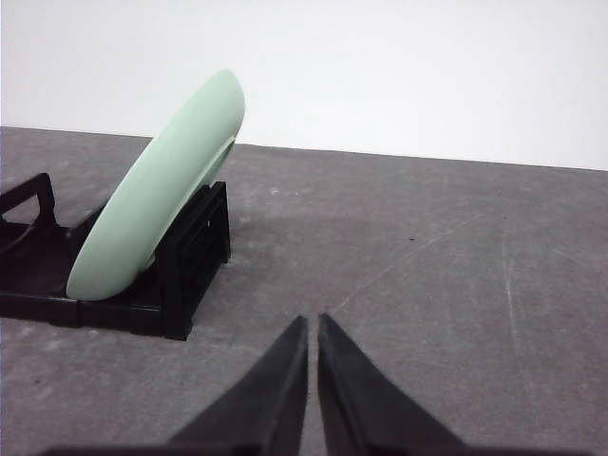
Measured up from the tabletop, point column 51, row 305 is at 1.7 centimeters.
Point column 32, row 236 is 2.1 centimeters above the tabletop.
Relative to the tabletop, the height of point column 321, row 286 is 0.0 centimeters.
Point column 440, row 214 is 0.0 centimeters above the tabletop.
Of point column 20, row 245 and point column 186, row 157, point column 20, row 245 is lower.
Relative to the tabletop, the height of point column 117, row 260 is 8.5 centimeters.
